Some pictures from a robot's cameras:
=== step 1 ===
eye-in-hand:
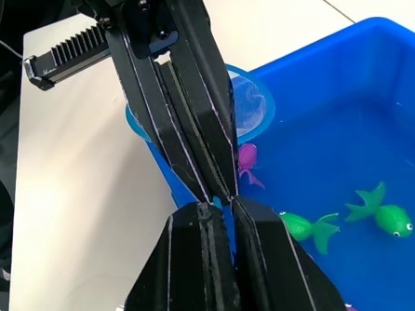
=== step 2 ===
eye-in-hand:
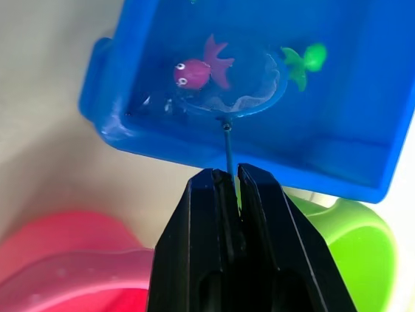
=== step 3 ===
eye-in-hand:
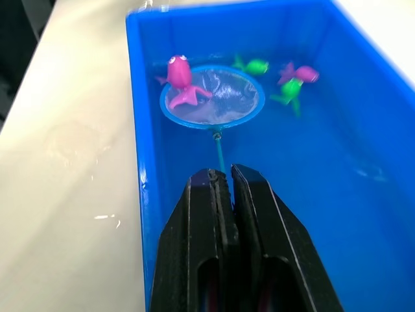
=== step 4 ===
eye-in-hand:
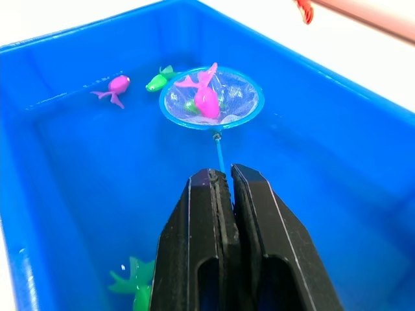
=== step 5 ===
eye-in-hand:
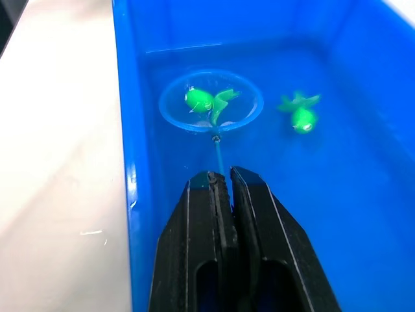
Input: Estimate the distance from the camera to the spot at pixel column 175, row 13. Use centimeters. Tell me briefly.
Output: 21.1 cm, roughly.
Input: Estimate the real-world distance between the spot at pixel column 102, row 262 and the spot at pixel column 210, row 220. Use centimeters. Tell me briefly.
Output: Somewhere around 12.2 cm.
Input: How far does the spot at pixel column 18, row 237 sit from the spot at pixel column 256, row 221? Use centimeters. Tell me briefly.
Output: It comes to 17.0 cm.
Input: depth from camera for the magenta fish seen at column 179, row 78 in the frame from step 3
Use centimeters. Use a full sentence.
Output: The camera is 19.5 cm from the magenta fish seen at column 179, row 78 in the frame from step 3.
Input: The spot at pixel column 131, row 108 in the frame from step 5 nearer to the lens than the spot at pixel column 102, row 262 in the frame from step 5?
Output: yes
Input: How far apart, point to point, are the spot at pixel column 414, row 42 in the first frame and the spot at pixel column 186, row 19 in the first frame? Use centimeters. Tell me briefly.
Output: ~19.5 cm
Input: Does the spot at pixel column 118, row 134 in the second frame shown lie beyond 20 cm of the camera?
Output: no
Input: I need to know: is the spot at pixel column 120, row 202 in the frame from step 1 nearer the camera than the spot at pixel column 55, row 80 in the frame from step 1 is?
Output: no
